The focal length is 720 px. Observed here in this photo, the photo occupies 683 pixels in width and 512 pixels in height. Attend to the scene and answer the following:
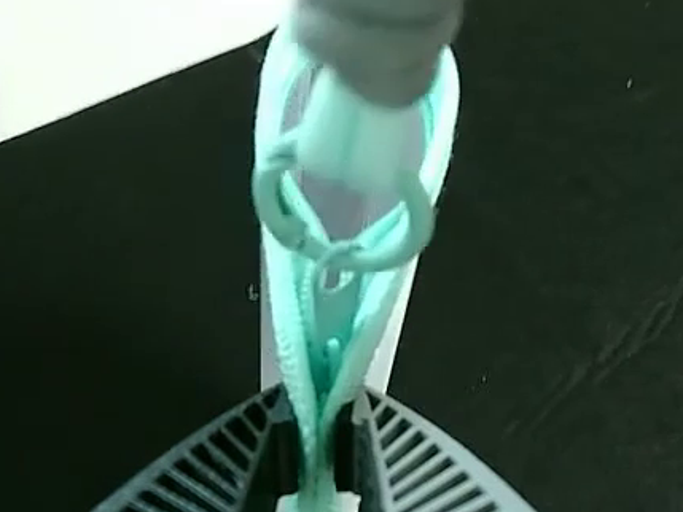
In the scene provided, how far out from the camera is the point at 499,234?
357mm

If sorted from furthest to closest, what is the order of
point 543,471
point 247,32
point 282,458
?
point 247,32 > point 543,471 > point 282,458

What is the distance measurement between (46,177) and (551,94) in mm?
267

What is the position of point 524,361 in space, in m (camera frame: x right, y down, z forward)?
(0.083, 0.048, 0.327)

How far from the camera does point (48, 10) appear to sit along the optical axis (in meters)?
0.411

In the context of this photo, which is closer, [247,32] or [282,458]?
[282,458]

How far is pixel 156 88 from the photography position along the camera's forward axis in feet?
1.282

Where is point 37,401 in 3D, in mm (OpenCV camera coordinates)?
(-132, 63, 316)

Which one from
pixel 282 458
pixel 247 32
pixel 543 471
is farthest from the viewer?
pixel 247 32

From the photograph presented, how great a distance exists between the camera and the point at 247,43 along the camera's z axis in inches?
16.13

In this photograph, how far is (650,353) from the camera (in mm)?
329

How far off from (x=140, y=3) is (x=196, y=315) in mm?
196

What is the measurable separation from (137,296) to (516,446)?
0.184m

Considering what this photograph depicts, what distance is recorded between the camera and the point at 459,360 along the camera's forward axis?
32.7 cm

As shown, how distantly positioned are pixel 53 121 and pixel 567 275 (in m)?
0.270

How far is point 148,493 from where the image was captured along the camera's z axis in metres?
0.102

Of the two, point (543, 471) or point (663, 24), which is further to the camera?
point (663, 24)

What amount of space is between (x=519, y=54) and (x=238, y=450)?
1.146 feet

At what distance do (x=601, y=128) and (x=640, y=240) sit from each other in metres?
0.070

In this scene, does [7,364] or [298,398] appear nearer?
[298,398]

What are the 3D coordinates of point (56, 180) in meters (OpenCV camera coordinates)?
(-0.140, -0.037, 0.363)

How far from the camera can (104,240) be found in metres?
0.348

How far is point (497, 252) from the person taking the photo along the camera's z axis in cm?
35.3
